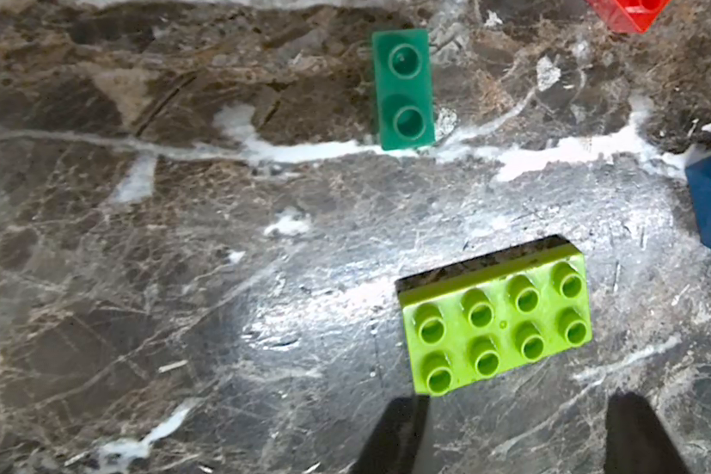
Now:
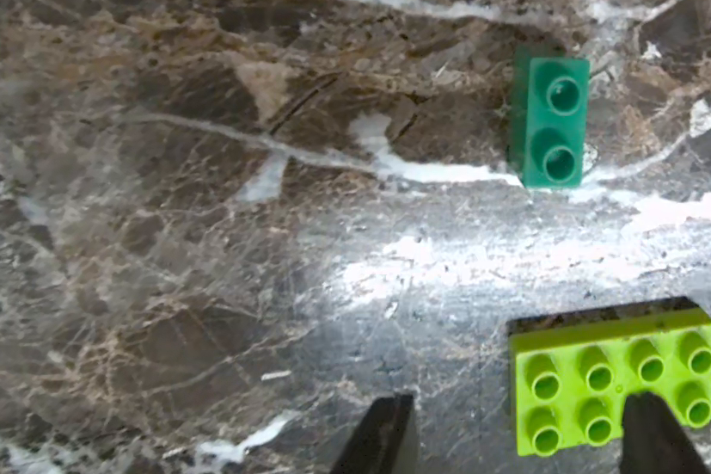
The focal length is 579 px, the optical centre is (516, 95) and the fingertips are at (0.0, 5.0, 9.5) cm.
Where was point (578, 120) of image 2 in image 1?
[422, 82]
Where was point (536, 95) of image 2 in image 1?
[380, 65]
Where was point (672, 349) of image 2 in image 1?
[546, 281]
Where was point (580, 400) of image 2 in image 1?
[468, 340]
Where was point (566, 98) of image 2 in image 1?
[408, 64]
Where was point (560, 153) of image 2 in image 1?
[409, 113]
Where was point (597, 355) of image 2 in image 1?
[478, 296]
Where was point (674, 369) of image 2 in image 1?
[549, 298]
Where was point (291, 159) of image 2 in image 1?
[161, 157]
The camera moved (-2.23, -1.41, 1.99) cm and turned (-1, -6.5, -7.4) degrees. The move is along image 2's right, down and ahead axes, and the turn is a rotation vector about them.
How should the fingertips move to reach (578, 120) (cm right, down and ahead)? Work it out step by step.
Match in image 1: (422, 82)
Lens distortion: small
With the camera's turn undone = (422, 82) rotated by (1, 6.5, 7.4) degrees = (491, 64)
Disparity in x = 491 − 578 = -87 px
Pixels from centre = 491 − 516 = -25 px
Depth = (focal length × move right − pixels from centre × move ahead) ÷ disparity = (579 × (-2.23) − (-25) × 1.99) ÷ (-87) = (-1291.17 − (-49.75)) ÷ (-87) = -1241.42 ÷ (-87) = 14.3 cm
Right of the camera = (x − centre x) × depth ÷ focal length = (578 − 516) × 14.3 ÷ 579 = 1.5 cm
Down from the camera = (y − centre y) × depth ÷ focal length = (120 − 95) × 14.3 ÷ 579 = 0.6 cm
From the fingertips = (right, down, depth) − fingertips = (1.5, 0.6, 14.3) − (0.0, 5.0, 9.5) = (1.5, -4.4, 4.8) cm
Between the fingers? no
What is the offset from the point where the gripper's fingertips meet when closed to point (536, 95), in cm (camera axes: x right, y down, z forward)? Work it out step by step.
Match in image 1: (380, 65)
Lens distortion: small
With the camera's turn undone = (380, 65) rotated by (1, 6.5, 7.4) degrees = (453, 43)
Disparity in x = 453 − 536 = -83 px
Pixels from centre = 453 − 516 = -63 px
Depth = (focal length × move right − pixels from centre × move ahead) ÷ disparity = (579 × (-2.23) − (-63) × 1.99) ÷ (-83) = (-1291.17 − (-125.37)) ÷ (-83) = -1165.8 ÷ (-83) = 14.0 cm
Right of the camera = (x − centre x) × depth ÷ focal length = (536 − 516) × 14.0 ÷ 579 = 0.5 cm
Down from the camera = (y − centre y) × depth ÷ focal length = (95 − 95) × 14.0 ÷ 579 = 0.0 cm
From the fingertips = (right, down, depth) − fingertips = (0.5, 0.0, 14.0) − (0.0, 5.0, 9.5) = (0.5, -5.0, 4.5) cm
Between the fingers? no
